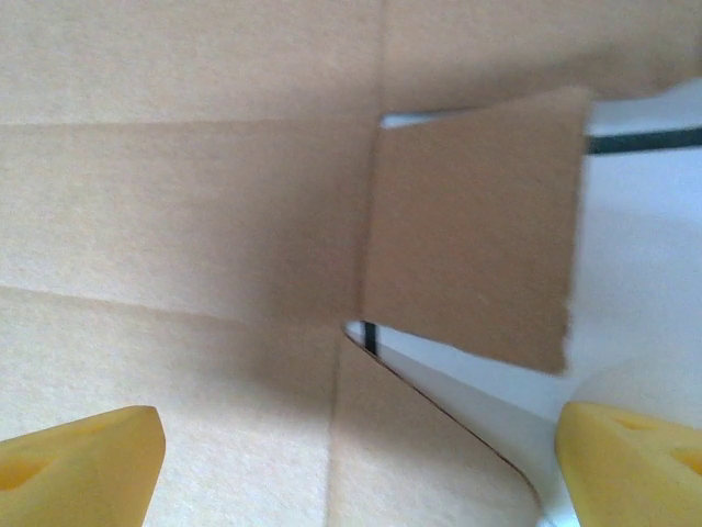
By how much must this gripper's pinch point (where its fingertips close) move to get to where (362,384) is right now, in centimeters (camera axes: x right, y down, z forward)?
(0.1, -0.6, 1.3)

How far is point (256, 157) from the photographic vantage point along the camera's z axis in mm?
112

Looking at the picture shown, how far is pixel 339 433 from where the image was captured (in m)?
0.110

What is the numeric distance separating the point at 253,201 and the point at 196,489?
0.278 feet

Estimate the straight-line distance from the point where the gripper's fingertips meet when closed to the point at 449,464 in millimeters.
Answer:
25

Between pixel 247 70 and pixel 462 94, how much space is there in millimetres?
55

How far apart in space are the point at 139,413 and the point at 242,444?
1.59 inches

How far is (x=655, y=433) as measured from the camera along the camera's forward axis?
0.074 meters

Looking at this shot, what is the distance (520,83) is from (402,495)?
0.099 m

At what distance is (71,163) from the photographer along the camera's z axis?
0.131 meters

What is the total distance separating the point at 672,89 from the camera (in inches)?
3.27

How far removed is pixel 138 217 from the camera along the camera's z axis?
12.5 cm

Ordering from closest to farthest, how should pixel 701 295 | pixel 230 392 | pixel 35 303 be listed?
pixel 701 295 → pixel 230 392 → pixel 35 303

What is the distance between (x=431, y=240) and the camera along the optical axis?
0.315 feet

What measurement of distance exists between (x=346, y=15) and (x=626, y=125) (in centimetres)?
6.6

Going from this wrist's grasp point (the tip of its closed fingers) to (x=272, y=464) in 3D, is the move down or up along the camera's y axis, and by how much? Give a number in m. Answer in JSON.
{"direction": "down", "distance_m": 0.019}

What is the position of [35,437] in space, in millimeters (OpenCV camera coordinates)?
(-56, 30, 76)

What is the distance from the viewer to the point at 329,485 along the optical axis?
0.112 meters

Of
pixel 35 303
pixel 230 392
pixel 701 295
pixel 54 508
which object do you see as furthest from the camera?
pixel 35 303

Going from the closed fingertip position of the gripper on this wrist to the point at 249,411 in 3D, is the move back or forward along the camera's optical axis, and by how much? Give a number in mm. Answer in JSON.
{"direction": "forward", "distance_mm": 25}

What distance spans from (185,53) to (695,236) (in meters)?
0.127

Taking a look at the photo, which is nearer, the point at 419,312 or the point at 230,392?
the point at 419,312

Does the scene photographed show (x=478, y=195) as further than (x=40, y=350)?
No

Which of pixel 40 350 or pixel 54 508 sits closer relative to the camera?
pixel 54 508

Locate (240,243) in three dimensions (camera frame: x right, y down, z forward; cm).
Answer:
(-2.9, -0.7, 11.5)

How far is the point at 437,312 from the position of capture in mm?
96

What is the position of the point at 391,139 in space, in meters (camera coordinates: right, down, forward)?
(0.009, -0.029, 0.099)
